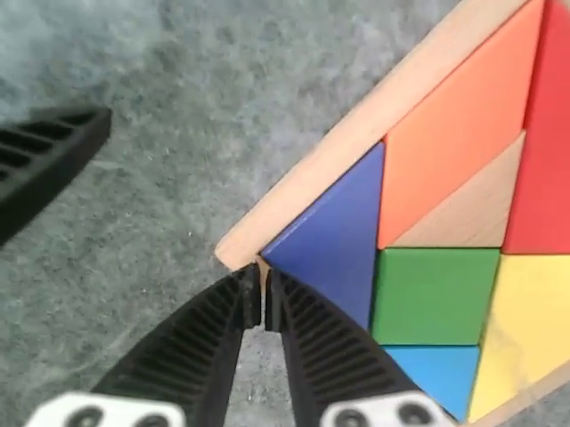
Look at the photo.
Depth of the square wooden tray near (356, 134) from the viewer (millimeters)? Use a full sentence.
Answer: The square wooden tray near (356, 134) sits 112 mm from the camera.
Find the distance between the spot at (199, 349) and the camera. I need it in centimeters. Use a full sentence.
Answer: Seen from the camera, the spot at (199, 349) lies at a depth of 9.1 cm.
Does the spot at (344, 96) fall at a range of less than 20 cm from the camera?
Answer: yep
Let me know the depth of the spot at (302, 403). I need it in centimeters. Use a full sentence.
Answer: In this image, the depth of the spot at (302, 403) is roughly 8.3 cm.
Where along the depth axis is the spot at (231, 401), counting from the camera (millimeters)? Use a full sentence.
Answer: The depth of the spot at (231, 401) is 156 mm.
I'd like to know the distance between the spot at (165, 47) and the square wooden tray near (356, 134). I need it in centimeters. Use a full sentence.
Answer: The spot at (165, 47) and the square wooden tray near (356, 134) sit about 5.9 cm from each other.
